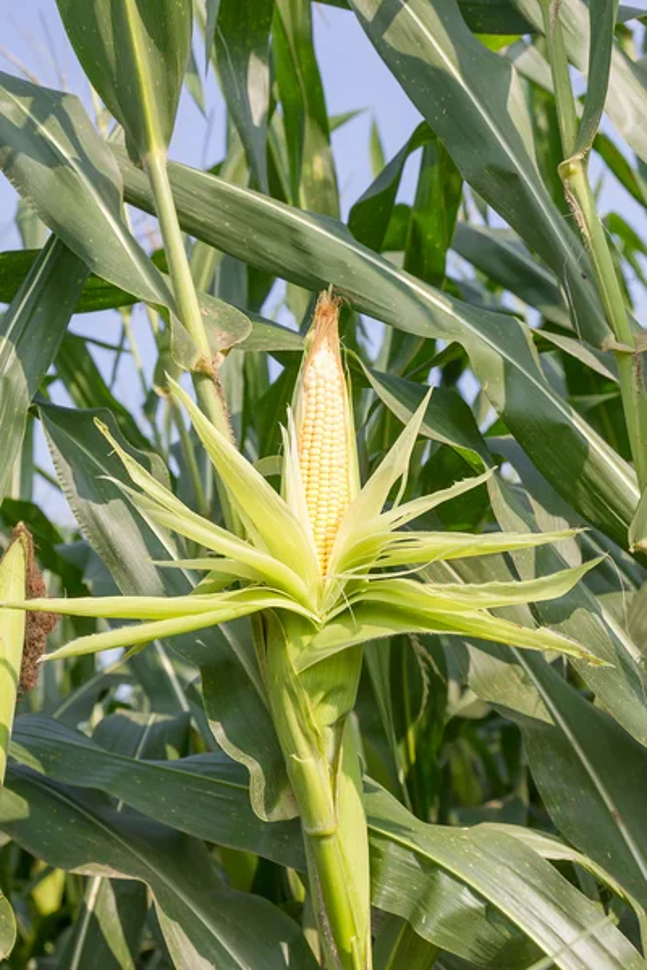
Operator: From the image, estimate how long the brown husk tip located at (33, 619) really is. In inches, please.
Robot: ~4.4 inches
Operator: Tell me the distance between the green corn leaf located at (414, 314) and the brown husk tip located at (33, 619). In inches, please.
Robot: ~14.7 inches
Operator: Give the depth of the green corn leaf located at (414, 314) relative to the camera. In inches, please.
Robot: ~46.4 inches
